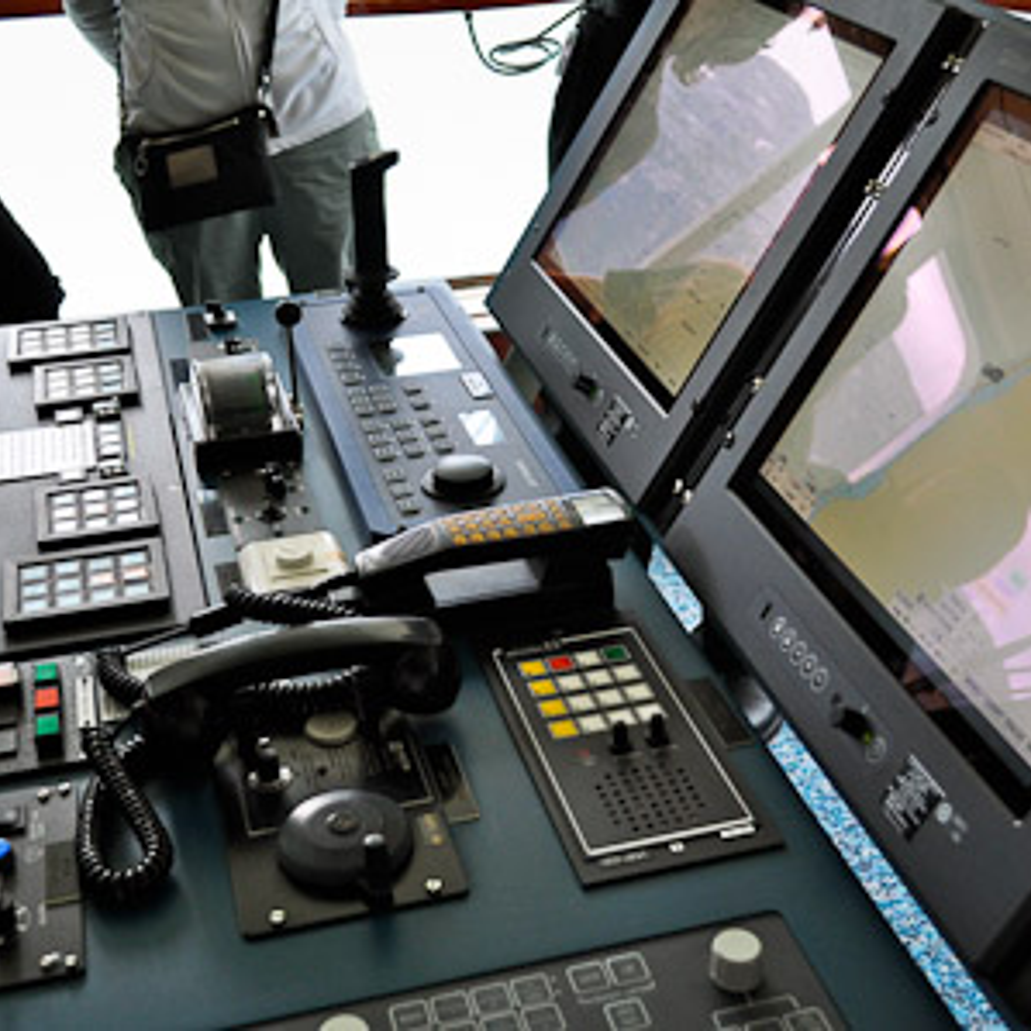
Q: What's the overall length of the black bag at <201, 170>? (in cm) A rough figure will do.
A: 22
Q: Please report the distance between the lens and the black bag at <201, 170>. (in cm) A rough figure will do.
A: 355
